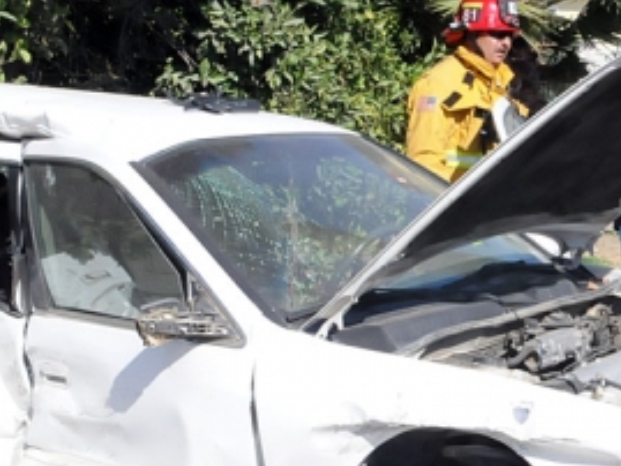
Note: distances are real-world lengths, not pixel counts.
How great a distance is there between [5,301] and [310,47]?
361 cm

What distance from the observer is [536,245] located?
5280 mm

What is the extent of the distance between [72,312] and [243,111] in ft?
3.72

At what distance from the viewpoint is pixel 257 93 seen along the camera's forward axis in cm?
806

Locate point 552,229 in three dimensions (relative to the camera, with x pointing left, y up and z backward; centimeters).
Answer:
(-81, 1, -498)

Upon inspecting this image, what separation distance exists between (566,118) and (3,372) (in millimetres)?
1892

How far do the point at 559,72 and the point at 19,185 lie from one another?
5.73m

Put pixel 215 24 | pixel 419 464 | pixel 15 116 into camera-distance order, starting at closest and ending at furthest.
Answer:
1. pixel 419 464
2. pixel 15 116
3. pixel 215 24

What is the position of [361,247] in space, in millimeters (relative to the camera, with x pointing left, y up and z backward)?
(-157, -46, -4619)

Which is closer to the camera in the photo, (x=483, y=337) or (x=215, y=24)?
(x=483, y=337)

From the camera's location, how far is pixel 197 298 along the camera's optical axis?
4.30m

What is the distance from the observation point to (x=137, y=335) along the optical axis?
172 inches

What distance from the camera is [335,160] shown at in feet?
17.0

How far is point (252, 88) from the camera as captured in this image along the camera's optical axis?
8.05m

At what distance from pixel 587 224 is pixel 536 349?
3.20 ft

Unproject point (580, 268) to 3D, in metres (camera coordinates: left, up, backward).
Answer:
(-0.95, -0.12, -5.20)

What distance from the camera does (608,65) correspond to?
13.4 ft

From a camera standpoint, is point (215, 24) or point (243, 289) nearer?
point (243, 289)

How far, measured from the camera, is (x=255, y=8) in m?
7.91

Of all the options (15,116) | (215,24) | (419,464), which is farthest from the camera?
(215,24)

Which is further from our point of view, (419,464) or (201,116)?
(201,116)

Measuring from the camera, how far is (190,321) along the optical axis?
408 centimetres

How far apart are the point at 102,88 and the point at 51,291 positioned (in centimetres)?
369
